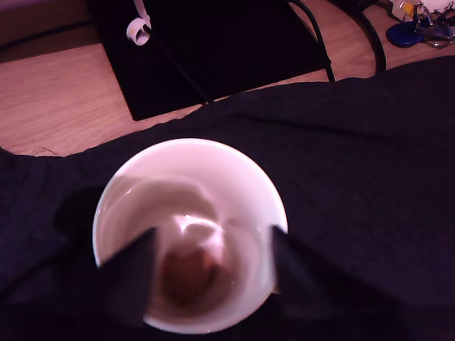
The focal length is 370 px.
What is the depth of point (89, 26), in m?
0.32
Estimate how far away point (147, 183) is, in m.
0.18
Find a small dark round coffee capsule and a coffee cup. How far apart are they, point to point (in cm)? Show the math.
Small dark round coffee capsule: at (188, 270), depth ≈ 19.8 cm
Coffee cup: at (179, 179), depth ≈ 18.8 cm
Gap in the image plane ≈ 5.0 cm
Depth gap = 19.8 - 18.8 = 1.0 cm
Total distance = √(gap in the image plane² + depth gap²) = √(5.0² + 1.0²) = 5.1 cm
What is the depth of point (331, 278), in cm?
8.9
